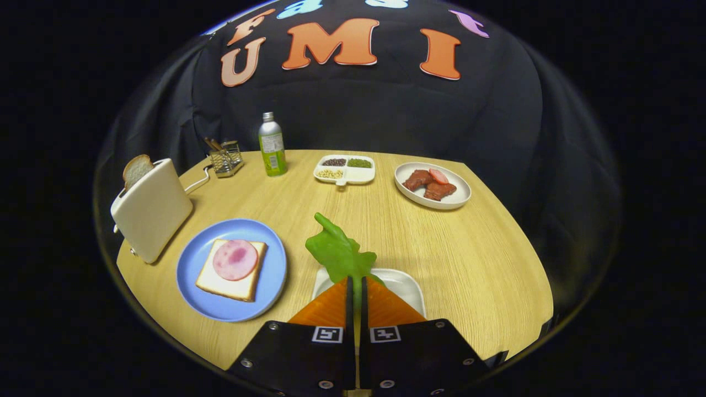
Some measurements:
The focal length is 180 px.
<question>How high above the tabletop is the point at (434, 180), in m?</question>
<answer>0.026 metres</answer>
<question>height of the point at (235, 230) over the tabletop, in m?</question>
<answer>0.023 metres</answer>
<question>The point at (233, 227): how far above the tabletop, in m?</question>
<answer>0.028 metres</answer>
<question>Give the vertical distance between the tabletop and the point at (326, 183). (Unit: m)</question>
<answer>0.000 metres</answer>
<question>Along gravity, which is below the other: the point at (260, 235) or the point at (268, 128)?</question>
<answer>The point at (260, 235)</answer>
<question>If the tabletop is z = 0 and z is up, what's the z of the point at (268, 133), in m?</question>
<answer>0.141 metres</answer>
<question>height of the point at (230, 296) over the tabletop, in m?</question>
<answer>0.027 metres</answer>
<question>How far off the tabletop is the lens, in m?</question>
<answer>0.235 metres</answer>
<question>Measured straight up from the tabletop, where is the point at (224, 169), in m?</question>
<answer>0.037 metres</answer>
